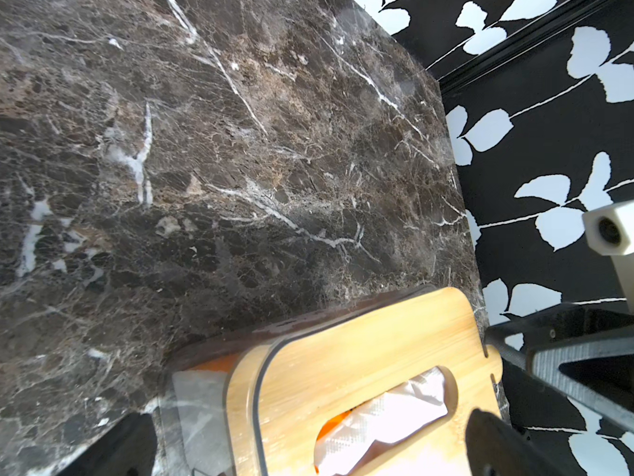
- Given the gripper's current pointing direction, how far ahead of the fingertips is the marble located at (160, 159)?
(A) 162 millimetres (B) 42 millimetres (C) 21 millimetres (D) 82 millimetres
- A
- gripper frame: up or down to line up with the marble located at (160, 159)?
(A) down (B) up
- B
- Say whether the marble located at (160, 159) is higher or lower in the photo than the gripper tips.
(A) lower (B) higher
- B
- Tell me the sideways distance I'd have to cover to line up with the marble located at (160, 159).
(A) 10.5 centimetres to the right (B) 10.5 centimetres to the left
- B
